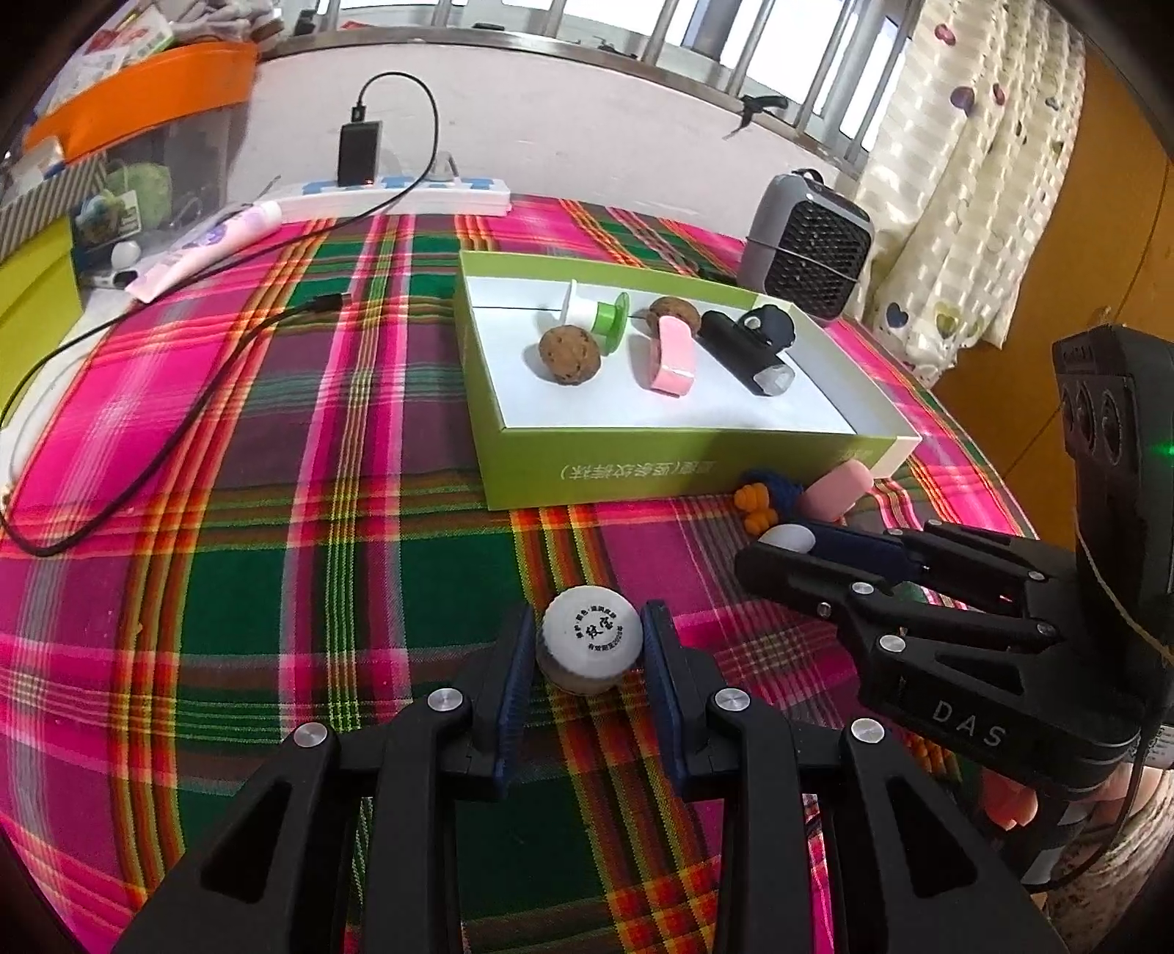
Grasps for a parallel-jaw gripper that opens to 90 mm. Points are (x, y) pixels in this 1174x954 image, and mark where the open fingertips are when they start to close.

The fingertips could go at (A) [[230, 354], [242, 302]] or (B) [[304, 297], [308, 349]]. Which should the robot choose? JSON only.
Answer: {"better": "B", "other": "misses"}

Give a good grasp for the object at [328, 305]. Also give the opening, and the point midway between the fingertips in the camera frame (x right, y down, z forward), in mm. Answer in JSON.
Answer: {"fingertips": [[291, 305], [307, 342]], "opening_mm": 47, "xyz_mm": [-149, -91, 186]}

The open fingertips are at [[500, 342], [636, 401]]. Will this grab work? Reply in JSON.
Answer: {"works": true}

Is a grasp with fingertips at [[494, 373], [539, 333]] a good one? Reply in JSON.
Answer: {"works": false, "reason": "slips"}

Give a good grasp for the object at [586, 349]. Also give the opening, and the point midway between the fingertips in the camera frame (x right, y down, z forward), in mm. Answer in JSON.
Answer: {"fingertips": [[513, 379], [614, 370]], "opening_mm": 52, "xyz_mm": [-9, -56, 200]}

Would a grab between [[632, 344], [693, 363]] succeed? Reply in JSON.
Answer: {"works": true}

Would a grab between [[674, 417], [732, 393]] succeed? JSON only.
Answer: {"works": false, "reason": "slips"}

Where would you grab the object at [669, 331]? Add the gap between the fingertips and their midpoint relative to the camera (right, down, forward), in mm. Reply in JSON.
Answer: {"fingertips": [[635, 375], [697, 387]], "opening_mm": 34, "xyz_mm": [40, -58, 217]}

